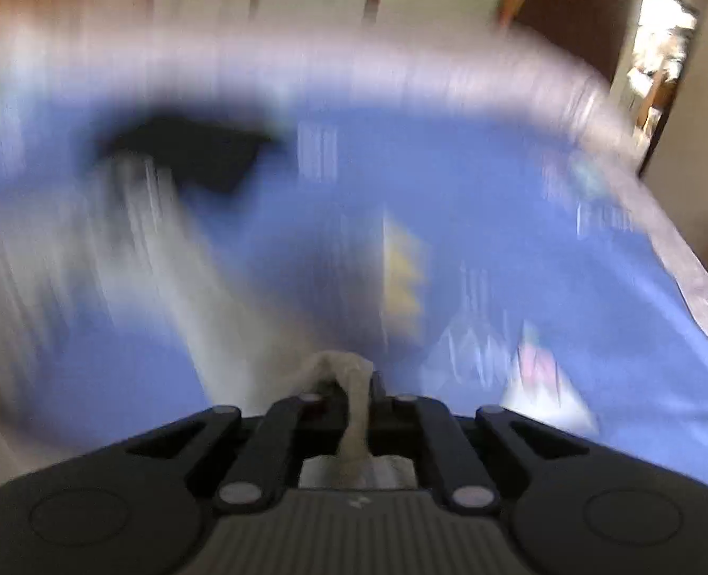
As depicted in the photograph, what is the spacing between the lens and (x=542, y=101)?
25.66 inches

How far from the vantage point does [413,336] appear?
336mm

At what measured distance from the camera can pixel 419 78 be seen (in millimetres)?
725

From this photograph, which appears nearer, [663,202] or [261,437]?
[261,437]

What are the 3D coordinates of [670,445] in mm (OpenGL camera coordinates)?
(287, -144, -252)

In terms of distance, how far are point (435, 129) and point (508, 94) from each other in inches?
6.83

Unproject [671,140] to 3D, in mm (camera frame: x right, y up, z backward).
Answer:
(1561, 725, -1379)

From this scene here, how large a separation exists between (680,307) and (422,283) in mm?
379

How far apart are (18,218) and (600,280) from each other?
777 mm

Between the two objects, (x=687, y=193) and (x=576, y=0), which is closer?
(x=687, y=193)

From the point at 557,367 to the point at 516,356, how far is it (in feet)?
0.135

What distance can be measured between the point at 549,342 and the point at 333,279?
218 mm

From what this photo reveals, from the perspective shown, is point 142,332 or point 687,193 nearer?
point 142,332

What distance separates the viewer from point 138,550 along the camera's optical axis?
1.55 inches

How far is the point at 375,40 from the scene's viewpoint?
1024 mm

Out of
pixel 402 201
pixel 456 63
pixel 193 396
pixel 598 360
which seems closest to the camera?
pixel 193 396

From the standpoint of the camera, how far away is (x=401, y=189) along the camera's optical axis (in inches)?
21.05

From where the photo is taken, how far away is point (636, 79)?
6.462ft

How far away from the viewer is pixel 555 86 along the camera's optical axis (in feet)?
2.235

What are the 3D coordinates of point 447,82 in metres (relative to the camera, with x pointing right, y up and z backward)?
(0.191, 0.420, -0.721)

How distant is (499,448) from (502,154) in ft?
2.379

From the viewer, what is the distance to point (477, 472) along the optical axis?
6.2 cm

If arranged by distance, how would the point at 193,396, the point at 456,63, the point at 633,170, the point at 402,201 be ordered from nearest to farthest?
the point at 193,396 → the point at 402,201 → the point at 633,170 → the point at 456,63
